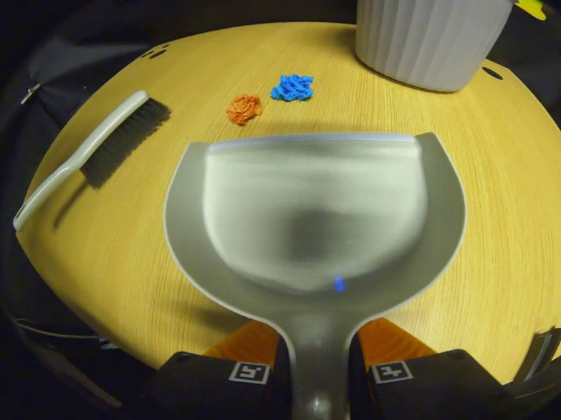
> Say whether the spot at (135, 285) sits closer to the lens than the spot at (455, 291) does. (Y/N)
N
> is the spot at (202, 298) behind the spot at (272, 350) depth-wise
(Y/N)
Y
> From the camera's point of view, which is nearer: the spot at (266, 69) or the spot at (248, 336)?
the spot at (248, 336)
